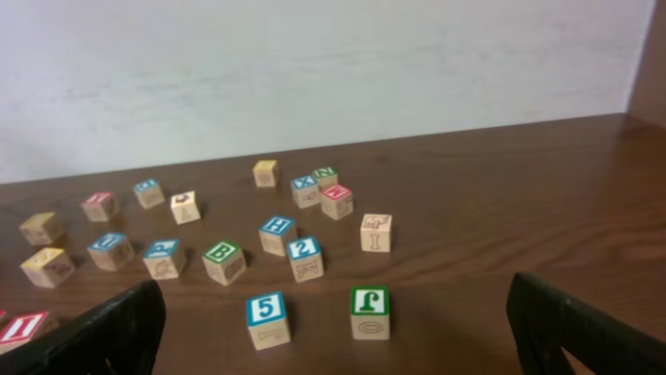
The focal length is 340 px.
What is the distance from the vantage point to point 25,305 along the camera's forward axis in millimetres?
351

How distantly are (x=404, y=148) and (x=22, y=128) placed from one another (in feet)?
2.21

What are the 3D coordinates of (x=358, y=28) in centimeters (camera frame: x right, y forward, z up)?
(4.6, 53.9, 25.2)

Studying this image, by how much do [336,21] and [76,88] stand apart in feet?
1.47

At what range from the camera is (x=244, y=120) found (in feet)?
1.97

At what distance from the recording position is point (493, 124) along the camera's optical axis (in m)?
0.63

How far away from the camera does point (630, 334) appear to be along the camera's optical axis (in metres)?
0.06

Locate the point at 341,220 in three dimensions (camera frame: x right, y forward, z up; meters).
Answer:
(0.015, 0.423, -0.043)

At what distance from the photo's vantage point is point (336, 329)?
0.939 feet

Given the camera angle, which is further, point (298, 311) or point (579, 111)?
point (579, 111)

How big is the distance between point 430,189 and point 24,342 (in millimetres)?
452

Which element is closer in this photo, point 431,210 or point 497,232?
point 497,232

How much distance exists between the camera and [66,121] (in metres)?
0.58

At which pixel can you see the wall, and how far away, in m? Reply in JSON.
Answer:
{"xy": [313, 73], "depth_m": 0.568}

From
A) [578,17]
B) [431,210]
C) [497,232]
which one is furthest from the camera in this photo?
[578,17]

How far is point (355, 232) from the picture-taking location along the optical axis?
399 mm

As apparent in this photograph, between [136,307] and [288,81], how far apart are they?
535 mm

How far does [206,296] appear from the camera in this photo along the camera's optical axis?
0.34 metres
